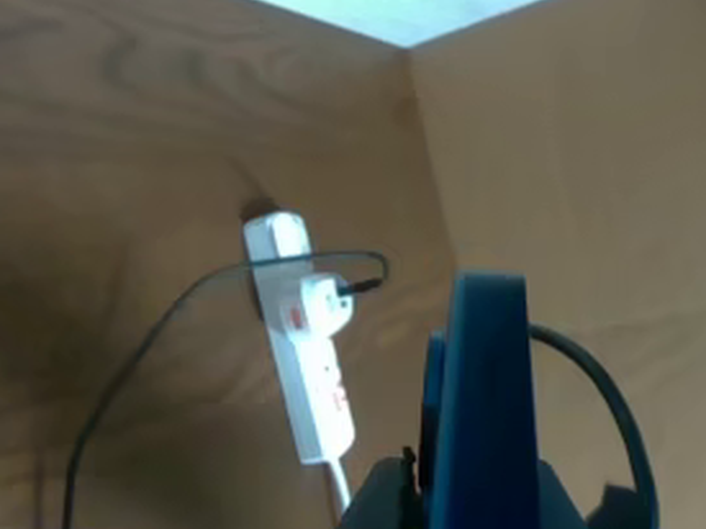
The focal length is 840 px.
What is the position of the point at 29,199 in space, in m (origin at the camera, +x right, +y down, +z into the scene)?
(-0.190, -0.040, 0.528)

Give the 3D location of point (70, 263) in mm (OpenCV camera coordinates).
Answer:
(-171, -2, 544)

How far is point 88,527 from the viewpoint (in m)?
0.52

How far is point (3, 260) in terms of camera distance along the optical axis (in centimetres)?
50.3

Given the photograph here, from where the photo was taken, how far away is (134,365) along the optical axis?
1.882ft

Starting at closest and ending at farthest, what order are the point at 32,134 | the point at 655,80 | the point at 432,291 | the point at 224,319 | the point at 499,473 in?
the point at 499,473 → the point at 32,134 → the point at 224,319 → the point at 655,80 → the point at 432,291

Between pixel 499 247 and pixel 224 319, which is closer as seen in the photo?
pixel 224 319

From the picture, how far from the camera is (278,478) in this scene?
0.68 metres

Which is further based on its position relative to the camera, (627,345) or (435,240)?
(435,240)

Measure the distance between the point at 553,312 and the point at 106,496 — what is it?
2.058 feet

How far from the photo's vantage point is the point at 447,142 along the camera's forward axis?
41.78 inches

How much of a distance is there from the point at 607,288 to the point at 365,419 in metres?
0.35

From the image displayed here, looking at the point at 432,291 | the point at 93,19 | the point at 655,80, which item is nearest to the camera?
the point at 93,19

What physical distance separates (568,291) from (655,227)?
0.437ft

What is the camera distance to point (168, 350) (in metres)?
0.60

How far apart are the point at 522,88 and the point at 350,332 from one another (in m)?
0.40

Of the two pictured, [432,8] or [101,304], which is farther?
[432,8]

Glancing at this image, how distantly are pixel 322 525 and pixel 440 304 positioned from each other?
0.38m

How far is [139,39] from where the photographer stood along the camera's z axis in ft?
2.12

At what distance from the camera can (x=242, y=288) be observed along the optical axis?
0.69m

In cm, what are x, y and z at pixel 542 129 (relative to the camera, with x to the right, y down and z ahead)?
(23.4, -16.5, 99.5)

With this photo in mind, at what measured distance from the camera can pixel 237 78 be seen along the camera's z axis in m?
0.75

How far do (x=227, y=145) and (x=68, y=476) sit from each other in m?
0.30
